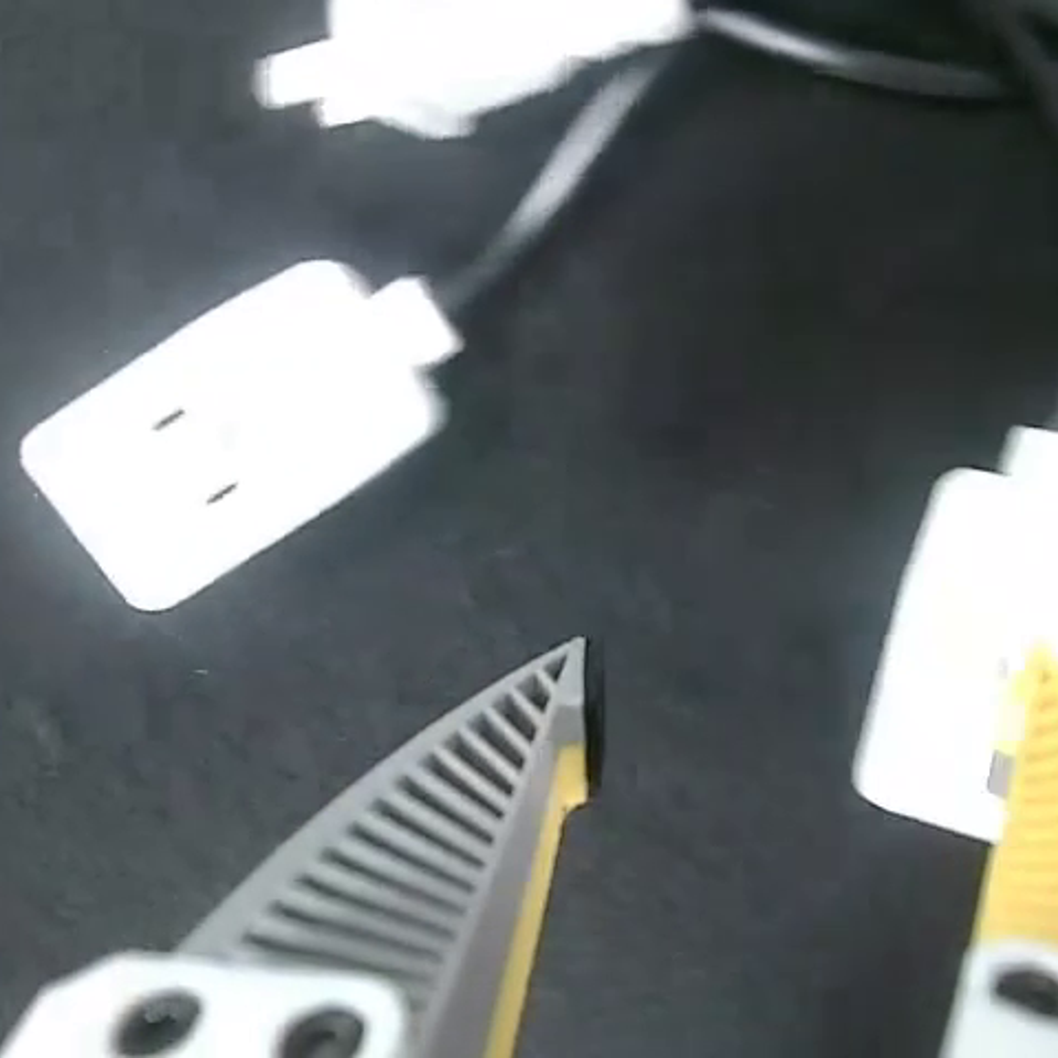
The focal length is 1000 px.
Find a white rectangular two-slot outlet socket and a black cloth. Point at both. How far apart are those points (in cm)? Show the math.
White rectangular two-slot outlet socket: pixel (283, 397), depth ≈ 13.5 cm
Black cloth: pixel (792, 314), depth ≈ 14.6 cm
Gap in the image plane ≈ 7.1 cm
Depth gap = 14.6 − 13.5 = 1.1 cm
Straight-line distance = √(gap in the image plane² + depth gap²) = √(7.1² + 1.1²) = 7.2 cm
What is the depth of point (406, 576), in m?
0.160
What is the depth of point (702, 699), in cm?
16.2
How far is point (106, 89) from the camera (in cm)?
14.4
